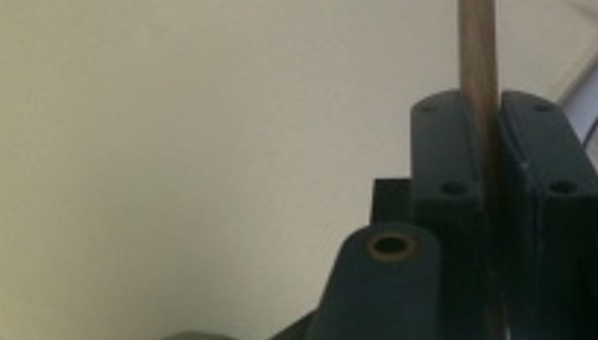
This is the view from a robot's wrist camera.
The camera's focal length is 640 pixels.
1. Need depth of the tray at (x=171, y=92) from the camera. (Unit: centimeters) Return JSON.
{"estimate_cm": 29.4}
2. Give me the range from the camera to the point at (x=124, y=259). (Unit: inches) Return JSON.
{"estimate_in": 10.2}
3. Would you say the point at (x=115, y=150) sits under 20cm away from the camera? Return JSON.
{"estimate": false}
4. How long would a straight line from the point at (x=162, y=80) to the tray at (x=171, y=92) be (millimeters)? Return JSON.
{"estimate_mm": 10}
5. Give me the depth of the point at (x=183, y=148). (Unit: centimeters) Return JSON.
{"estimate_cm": 27.5}
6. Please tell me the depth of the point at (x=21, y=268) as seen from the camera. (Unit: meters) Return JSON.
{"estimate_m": 0.277}
